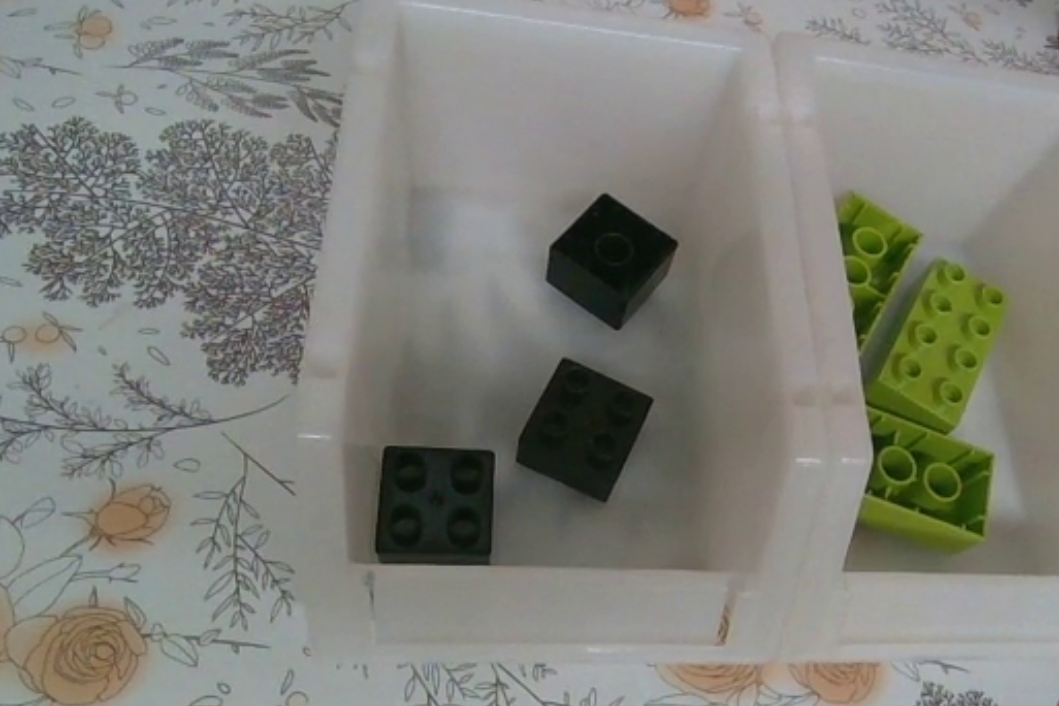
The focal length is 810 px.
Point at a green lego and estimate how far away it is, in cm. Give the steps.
Pixel: (936, 362)
Endpoints: (901, 327), (982, 368)
Size in pixels = √((982 - 901)² + (368 - 327)²) = 91 px
Physical size ≈ 3.1 cm
Depth = focal length · physical size / size in pixels = 810 · 3.1 / 91 = 27.6 cm
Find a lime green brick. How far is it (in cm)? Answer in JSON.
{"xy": [880, 244], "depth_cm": 29.3}
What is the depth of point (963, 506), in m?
0.261
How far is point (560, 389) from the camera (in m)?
0.249
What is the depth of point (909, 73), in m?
0.249
